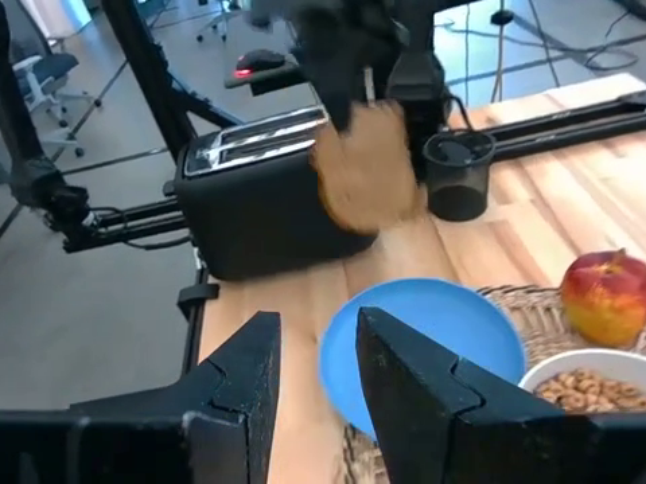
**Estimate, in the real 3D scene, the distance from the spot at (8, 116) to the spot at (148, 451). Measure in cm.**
77 centimeters.

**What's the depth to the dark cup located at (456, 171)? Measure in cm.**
59 centimeters.

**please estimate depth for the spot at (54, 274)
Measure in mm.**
2012 millimeters.

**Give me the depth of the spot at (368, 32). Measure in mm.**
366 millimeters.

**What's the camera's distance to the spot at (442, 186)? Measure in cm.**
62 centimeters.

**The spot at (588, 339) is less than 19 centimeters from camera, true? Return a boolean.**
False

